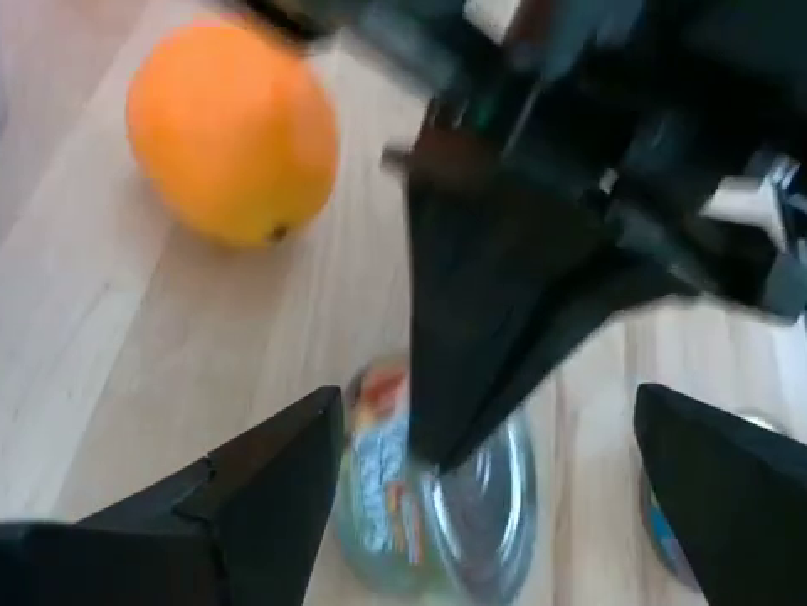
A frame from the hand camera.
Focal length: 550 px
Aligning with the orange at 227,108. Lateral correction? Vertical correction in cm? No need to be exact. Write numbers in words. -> Left: eight centimetres, up: six centimetres.
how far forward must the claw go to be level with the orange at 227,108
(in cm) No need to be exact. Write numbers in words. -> Eight centimetres.
